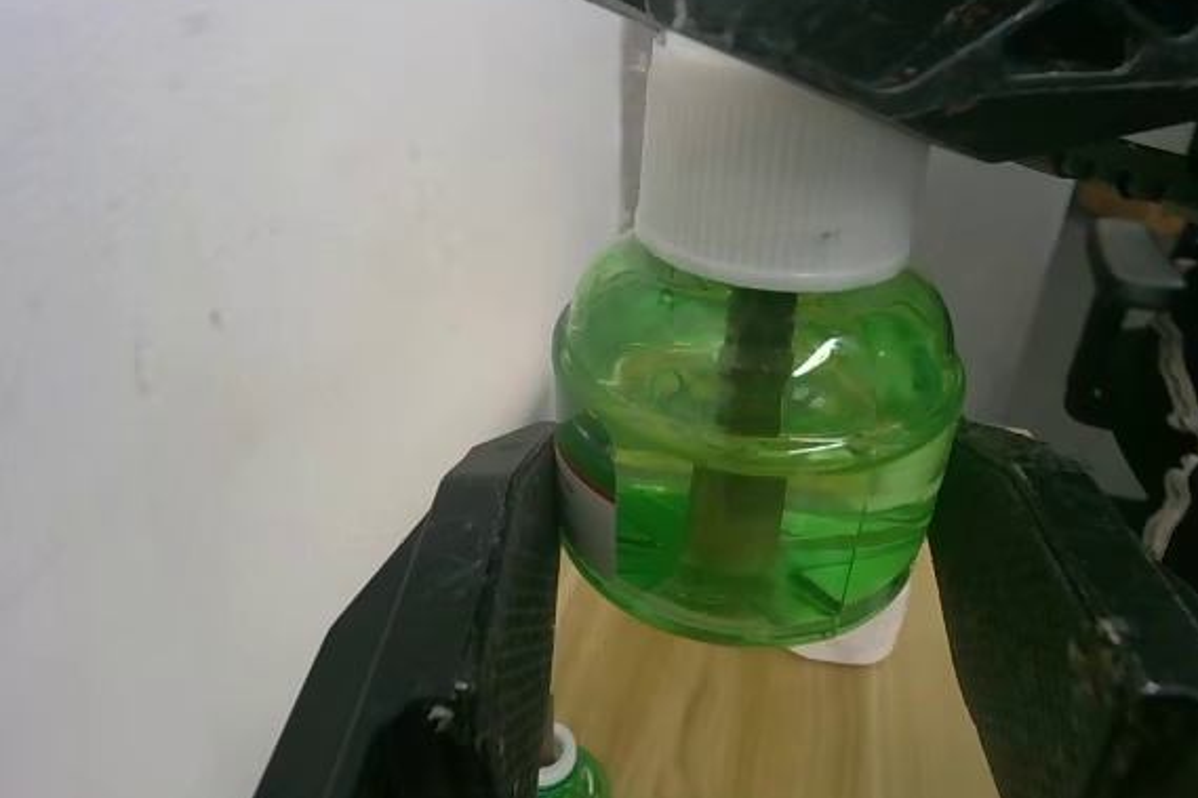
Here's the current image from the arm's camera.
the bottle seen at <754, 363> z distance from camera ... 2.8 inches.
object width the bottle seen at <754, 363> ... 1.5 inches.
